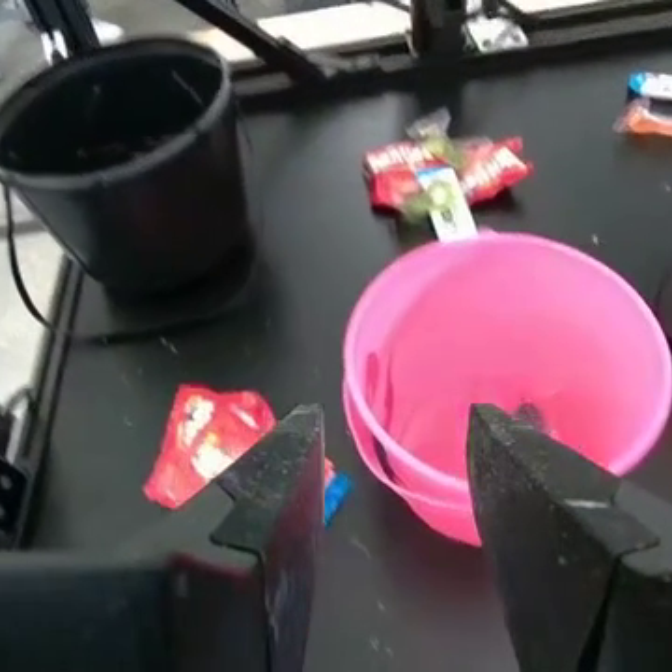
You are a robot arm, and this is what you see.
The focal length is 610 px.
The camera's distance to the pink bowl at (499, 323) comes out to 0.355m.
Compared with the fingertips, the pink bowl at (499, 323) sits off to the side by 0.082m to the right.
